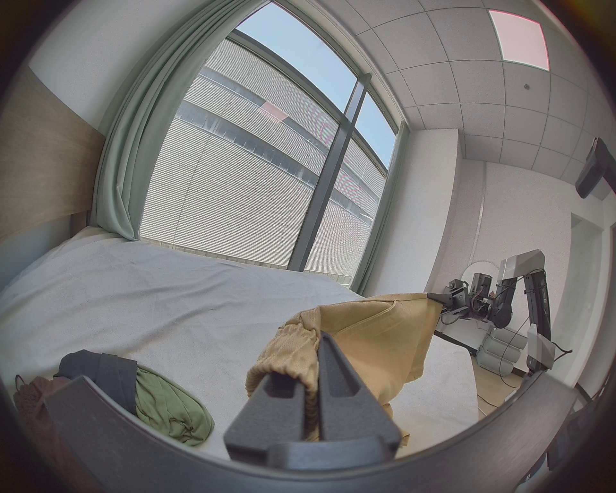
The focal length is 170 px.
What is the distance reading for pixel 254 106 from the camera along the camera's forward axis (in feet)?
3.23

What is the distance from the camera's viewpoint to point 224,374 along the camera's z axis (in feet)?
0.91

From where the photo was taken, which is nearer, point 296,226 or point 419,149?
point 296,226

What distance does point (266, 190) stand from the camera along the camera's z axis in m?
1.26

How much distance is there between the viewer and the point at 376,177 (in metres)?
2.10

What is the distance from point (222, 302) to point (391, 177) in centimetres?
242.8

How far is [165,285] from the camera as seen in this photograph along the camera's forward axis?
46.6 centimetres

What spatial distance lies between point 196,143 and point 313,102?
115.5cm

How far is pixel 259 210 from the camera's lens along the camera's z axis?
1272mm

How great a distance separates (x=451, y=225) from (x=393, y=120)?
1.90m

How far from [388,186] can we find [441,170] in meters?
0.82

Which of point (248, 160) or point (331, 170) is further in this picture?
point (331, 170)

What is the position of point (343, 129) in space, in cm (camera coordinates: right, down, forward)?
(37.9, -124.7, 152.8)

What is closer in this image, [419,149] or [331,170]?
[331,170]

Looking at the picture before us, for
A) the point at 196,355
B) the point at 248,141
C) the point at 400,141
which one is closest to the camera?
the point at 196,355

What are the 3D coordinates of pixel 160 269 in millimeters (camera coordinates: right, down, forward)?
(-617, 93, 553)

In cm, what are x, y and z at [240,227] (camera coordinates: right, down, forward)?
(-51.1, -15.1, 120.5)

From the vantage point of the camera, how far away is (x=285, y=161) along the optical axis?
1301mm

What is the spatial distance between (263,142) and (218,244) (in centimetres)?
84.2

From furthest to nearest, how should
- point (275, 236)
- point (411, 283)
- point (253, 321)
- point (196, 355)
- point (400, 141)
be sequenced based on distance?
1. point (400, 141)
2. point (411, 283)
3. point (275, 236)
4. point (253, 321)
5. point (196, 355)

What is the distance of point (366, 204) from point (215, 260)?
1.85 m

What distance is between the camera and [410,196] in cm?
203.2

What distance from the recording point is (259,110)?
3.339ft
